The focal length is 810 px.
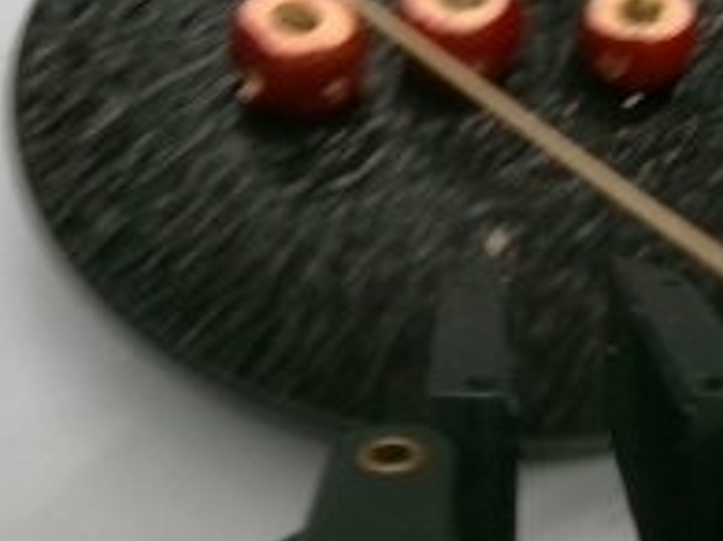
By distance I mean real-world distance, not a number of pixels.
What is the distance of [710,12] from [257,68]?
12.2 centimetres

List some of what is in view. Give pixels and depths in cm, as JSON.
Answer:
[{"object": "black plate", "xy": [242, 264], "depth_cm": 16.3}, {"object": "skewer", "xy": [654, 209], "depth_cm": 17.5}]

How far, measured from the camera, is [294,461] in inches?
6.16

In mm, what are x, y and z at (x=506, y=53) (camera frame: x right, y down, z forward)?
(35, -52, 192)

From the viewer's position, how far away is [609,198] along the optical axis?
0.178 metres

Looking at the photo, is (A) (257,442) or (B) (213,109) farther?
(B) (213,109)

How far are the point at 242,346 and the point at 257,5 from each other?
0.082 m

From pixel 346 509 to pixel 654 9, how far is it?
6.69 inches

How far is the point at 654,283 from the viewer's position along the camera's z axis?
9.3cm

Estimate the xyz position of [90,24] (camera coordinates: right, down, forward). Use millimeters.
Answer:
(-62, -57, 198)

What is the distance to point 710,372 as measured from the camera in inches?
2.91

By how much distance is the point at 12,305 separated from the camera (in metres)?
0.178

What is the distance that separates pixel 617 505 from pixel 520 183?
0.243 feet

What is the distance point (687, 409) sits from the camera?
7.1 centimetres

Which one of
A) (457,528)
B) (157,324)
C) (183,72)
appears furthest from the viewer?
(183,72)

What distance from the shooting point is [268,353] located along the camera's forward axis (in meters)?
0.147

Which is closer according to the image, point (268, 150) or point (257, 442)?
point (257, 442)

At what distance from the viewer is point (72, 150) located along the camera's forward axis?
6.89 inches
